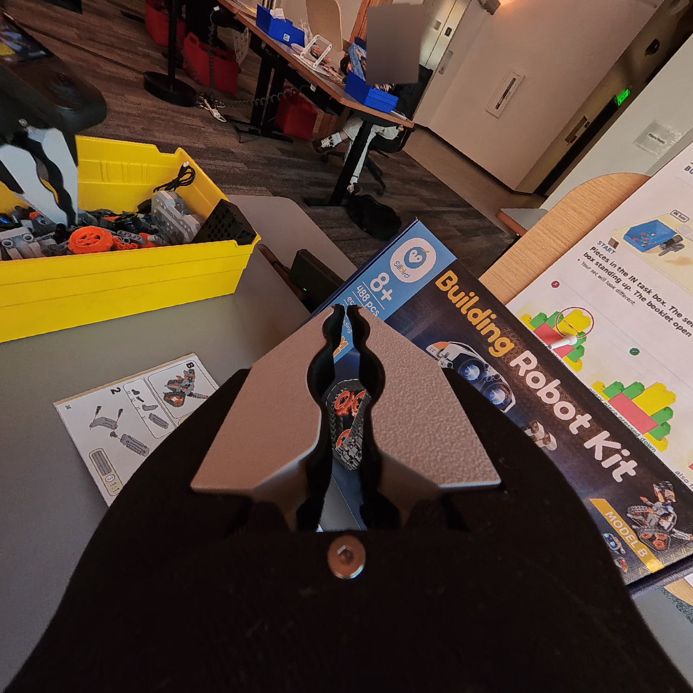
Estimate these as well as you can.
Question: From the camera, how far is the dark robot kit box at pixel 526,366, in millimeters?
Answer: 249 mm

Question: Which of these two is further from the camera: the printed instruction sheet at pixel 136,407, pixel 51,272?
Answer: the printed instruction sheet at pixel 136,407

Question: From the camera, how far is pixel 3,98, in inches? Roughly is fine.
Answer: 10 in

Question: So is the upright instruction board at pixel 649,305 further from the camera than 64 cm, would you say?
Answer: no

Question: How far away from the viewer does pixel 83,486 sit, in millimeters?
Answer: 259 mm

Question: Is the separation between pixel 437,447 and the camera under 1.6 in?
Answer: no

